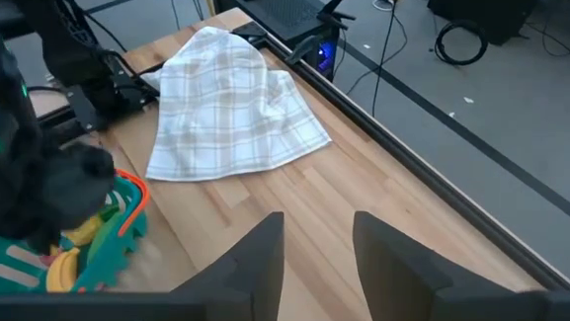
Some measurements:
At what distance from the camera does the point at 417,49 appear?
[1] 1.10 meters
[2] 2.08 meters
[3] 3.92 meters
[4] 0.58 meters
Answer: [2] 2.08 meters
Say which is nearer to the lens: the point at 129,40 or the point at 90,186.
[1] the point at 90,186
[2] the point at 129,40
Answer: [1] the point at 90,186
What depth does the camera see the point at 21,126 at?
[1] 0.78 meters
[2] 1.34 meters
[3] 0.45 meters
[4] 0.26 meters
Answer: [4] 0.26 meters
